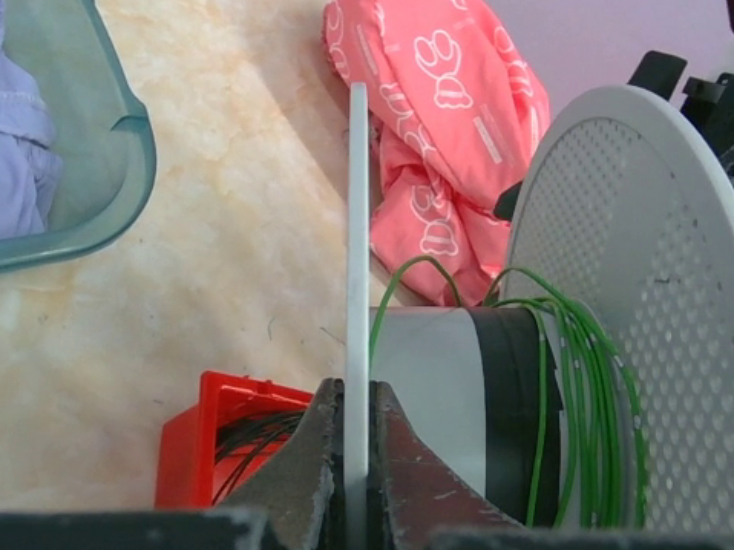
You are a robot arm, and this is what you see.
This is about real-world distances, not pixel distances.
[INFO] dist the spot at (287,261) to the spot at (437,271): 127 millimeters
[INFO] the spot at (509,81) depth: 561 millimeters
[INFO] depth reading for the spot at (437,271): 556 millimeters
[INFO] depth of the spot at (81,60): 393 millimeters
[INFO] lens-to-spot at (287,261) distance: 516 millimeters
